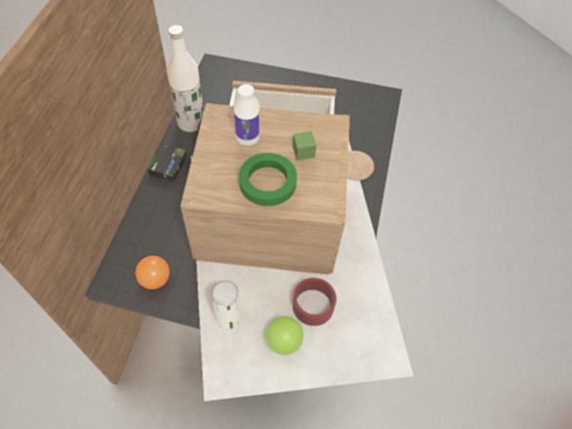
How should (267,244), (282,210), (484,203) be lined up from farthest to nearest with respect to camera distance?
(484,203), (267,244), (282,210)

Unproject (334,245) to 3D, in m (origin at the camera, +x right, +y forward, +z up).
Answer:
(0.099, 1.060, -0.064)

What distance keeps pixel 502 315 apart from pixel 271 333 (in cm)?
137.7

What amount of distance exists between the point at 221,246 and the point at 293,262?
0.161m

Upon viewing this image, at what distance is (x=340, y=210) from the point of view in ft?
3.297

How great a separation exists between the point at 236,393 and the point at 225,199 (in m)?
0.385

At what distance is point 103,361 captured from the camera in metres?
1.695

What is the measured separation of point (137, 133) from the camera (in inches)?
61.22

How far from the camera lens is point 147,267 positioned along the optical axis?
3.585ft

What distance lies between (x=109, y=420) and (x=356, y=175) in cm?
124.6

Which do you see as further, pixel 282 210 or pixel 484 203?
pixel 484 203

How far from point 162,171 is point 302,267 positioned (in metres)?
0.432

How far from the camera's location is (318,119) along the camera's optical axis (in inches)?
44.56

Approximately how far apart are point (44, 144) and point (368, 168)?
2.536ft

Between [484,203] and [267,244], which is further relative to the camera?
[484,203]

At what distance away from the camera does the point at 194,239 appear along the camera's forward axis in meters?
1.094

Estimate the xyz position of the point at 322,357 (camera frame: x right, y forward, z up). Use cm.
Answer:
(7.4, 107.0, -29.5)

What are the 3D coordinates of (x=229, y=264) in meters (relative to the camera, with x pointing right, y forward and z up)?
(-0.129, 1.177, -0.114)

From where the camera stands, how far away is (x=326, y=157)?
3.524 feet

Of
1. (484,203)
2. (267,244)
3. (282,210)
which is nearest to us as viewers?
(282,210)

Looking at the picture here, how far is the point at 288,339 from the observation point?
1018mm

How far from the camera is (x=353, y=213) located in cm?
126.5
